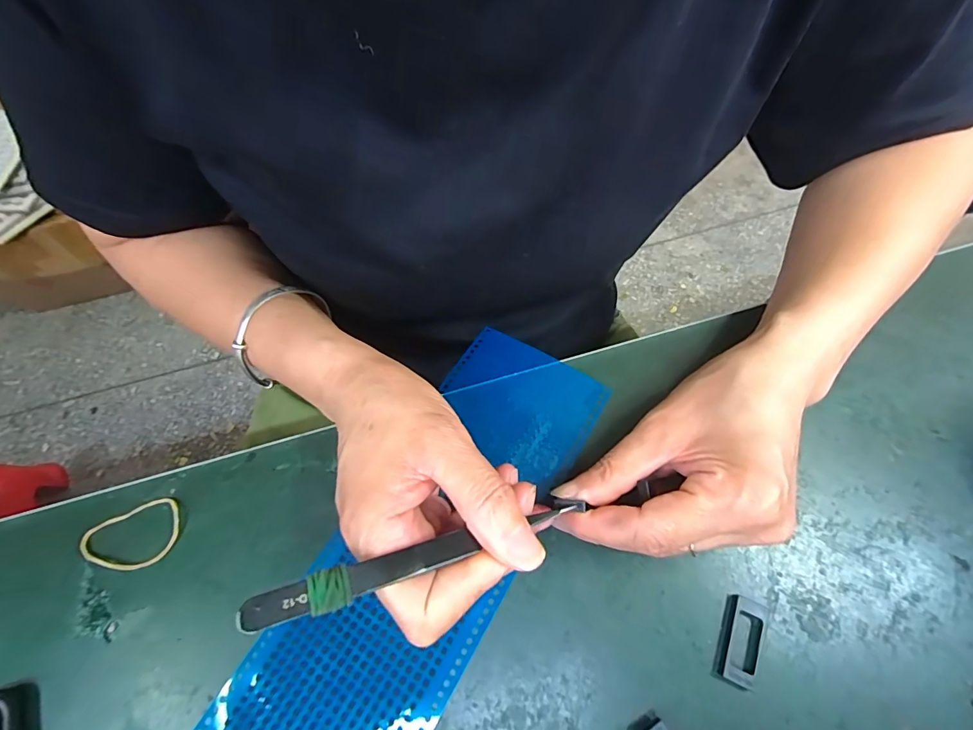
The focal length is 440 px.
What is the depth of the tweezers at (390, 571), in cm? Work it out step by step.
Opposite edges: (235, 622), (587, 505)
True span across the view ~ 13.8 cm
Apparent span = sqrt((587 - 235)**2 + (622 - 505)**2) = 371 px
Distance from the camera = focal length * true span / apparent span = 440 * 13.8 / 371 = 16.4 cm
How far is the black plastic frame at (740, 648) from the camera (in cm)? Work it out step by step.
Opposite edges: (748, 598), (730, 683)
True span across the view ~ 4.0 cm
Apparent span = sqrt((748 - 730)**2 + (683 - 598)**2) = 87 px
Distance from the camera = focal length * true span / apparent span = 440 * 4.0 / 87 = 20.2 cm
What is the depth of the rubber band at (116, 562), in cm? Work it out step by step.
Opposite edges: (80, 555), (181, 511)
True span across the view ~ 5.6 cm
Apparent span = sqrt((181 - 80)**2 + (555 - 511)**2) = 110 px
Distance from the camera = focal length * true span / apparent span = 440 * 5.6 / 110 = 22.4 cm
